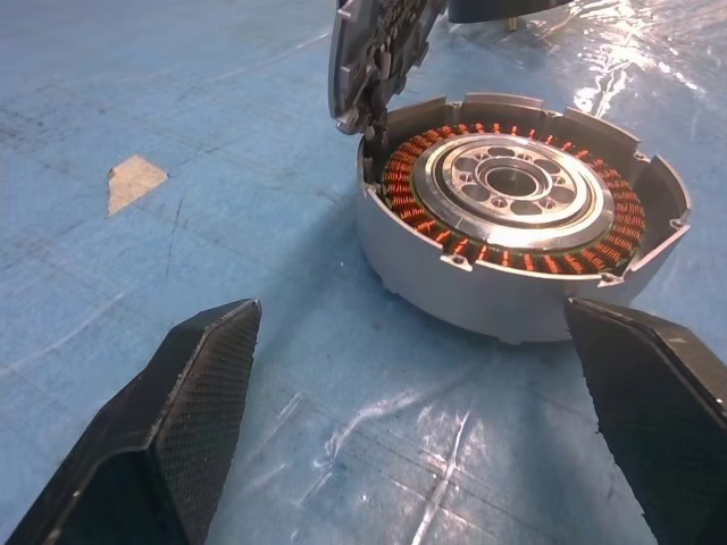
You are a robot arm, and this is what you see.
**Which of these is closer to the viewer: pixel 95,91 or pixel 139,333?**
pixel 139,333

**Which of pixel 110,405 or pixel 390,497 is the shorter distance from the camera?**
pixel 110,405

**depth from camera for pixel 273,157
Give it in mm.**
189

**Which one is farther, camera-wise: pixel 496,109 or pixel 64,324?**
pixel 496,109

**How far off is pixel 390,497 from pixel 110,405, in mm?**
61

